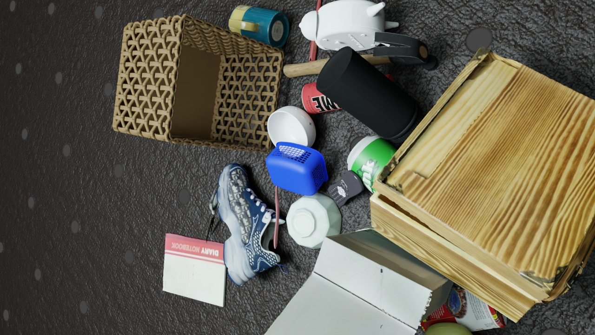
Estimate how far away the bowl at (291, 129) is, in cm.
87.6
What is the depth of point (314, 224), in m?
0.830
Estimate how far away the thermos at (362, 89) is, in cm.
73.2
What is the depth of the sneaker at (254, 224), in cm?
92.5
